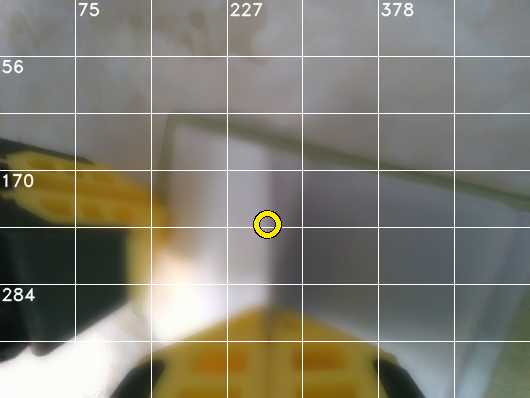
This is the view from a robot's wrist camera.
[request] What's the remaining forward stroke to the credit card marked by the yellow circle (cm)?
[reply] 4.7 centimeters
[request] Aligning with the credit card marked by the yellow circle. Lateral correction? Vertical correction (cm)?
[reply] Right 0.1 centimeters / up 0.7 centimeters
